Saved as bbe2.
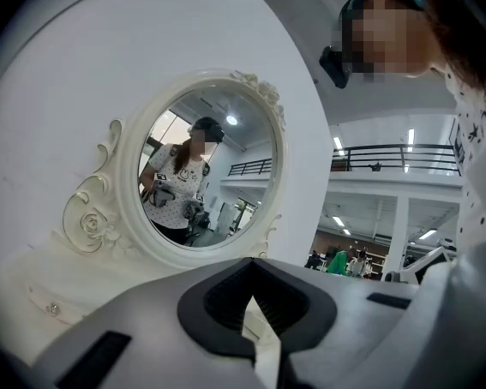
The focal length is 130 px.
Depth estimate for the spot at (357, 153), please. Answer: approximately 110.6 in
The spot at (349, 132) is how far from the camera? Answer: approximately 152.6 in
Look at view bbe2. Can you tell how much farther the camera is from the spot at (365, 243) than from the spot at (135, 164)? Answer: approximately 178.7 in
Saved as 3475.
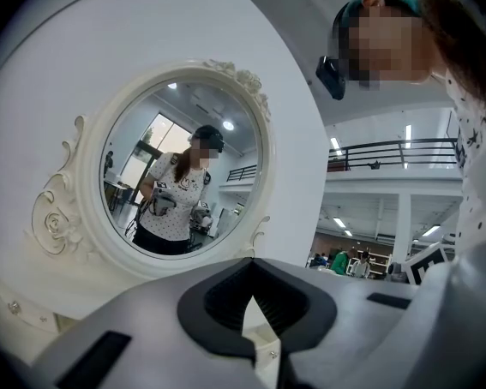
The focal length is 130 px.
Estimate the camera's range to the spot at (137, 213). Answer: approximately 10.6 in
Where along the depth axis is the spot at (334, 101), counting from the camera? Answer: approximately 126.3 in
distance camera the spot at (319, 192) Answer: approximately 33.2 in
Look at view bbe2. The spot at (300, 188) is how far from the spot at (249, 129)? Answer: approximately 15.9 in
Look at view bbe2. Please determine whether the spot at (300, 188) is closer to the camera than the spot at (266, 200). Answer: no
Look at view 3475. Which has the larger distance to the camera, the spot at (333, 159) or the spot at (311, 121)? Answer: the spot at (333, 159)
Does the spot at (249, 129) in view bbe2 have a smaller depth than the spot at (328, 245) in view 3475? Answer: yes
